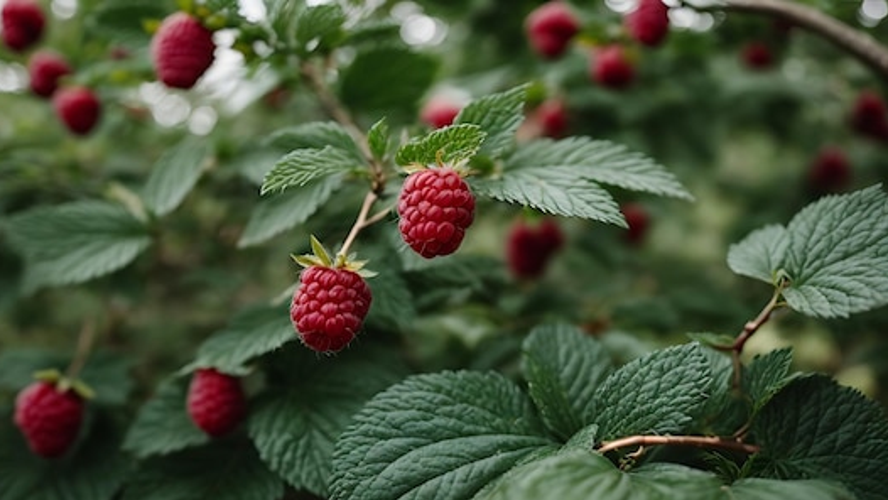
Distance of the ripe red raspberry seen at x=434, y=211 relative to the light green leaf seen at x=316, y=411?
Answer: 7.7 cm
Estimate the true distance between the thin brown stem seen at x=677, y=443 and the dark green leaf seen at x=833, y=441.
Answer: 3.8 cm
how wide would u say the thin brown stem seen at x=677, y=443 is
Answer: 0.2 cm
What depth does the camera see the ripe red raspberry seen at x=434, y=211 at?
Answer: 17.8 cm
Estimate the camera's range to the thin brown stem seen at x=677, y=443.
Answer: 17.9 cm
